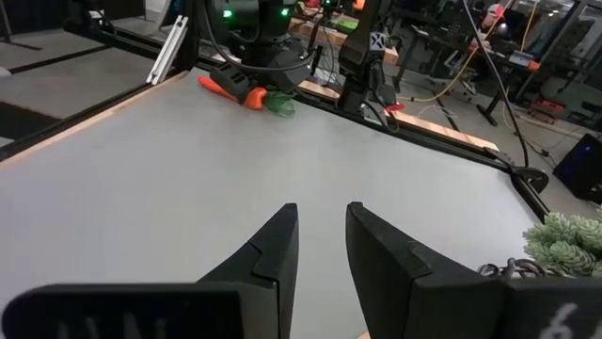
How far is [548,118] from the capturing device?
13.656 feet

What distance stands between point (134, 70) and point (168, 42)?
232.3cm

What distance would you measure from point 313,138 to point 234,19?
226mm

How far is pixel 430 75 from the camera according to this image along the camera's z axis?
4197 mm

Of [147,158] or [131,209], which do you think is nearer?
[131,209]

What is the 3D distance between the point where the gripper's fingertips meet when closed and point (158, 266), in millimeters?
219

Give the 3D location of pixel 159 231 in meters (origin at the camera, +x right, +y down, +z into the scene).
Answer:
(-0.136, 0.063, 0.298)

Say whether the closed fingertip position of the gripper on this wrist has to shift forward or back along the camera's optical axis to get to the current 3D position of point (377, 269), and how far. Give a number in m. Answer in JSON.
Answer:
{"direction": "back", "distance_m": 0.027}

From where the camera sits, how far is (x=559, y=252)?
0.29m

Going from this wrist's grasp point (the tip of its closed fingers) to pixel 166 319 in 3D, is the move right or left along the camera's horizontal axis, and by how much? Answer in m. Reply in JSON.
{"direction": "left", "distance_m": 0.026}

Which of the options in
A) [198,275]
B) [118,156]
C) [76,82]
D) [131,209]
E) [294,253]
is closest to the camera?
[294,253]

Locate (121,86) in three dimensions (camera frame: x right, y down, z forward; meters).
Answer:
(-1.308, -0.594, 2.244)

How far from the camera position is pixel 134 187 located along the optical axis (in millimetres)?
335

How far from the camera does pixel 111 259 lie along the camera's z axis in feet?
0.86

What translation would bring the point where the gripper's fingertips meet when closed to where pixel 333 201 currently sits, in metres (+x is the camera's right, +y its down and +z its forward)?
(0.035, 0.028, 0.298)

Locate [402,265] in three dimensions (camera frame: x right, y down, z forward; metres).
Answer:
(0.023, 0.022, 0.067)

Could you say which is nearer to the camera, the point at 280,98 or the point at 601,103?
the point at 280,98

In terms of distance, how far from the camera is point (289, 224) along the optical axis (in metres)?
0.09

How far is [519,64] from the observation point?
3525 millimetres

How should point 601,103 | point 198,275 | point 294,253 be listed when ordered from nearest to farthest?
point 294,253 < point 198,275 < point 601,103

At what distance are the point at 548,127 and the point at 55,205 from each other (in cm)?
521.5

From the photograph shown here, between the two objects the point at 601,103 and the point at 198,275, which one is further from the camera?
the point at 601,103

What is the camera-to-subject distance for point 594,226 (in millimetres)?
284

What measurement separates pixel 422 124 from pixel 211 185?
0.55m

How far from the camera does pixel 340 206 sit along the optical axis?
0.40 meters

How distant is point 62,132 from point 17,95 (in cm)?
203.6

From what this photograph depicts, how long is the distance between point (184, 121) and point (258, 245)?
44.7cm
